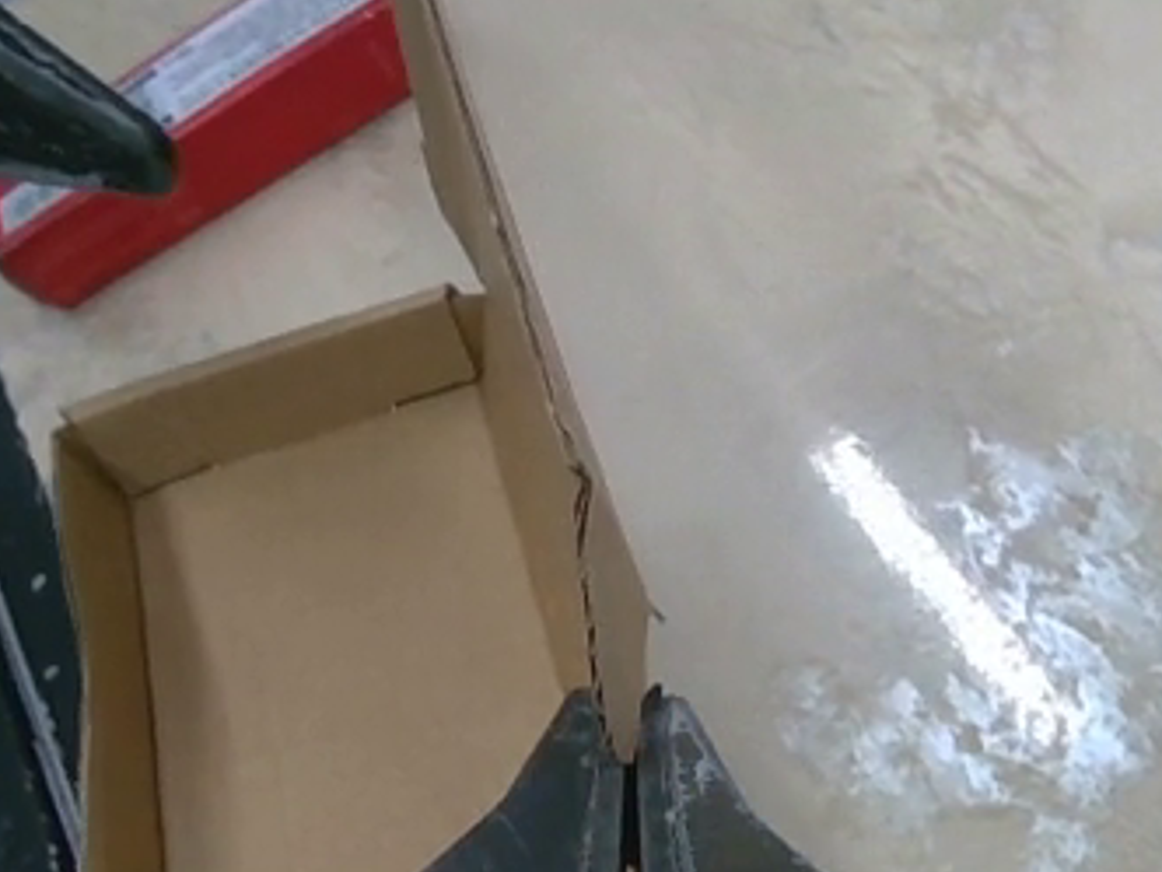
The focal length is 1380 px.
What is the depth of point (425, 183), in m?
0.51
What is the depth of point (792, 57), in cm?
47.3
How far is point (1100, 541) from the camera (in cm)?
37.3
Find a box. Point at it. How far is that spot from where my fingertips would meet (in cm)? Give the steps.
Where the fingertips would meet: pixel (634, 716), depth ≈ 14.9 cm
Box: pixel (288, 71), depth ≈ 49.6 cm
Forward = object depth - fingertip depth = 49.6 - 14.9 = 34.7 cm
Right of the fingertips ≈ -12.8 cm
Down from the fingertips ≈ -19.1 cm
Total distance = sqrt(forward^2 + right^2 + down^2) = sqrt(34.7^2 + (-12.8)^2 + (-19.1)^2) = 41.6 cm
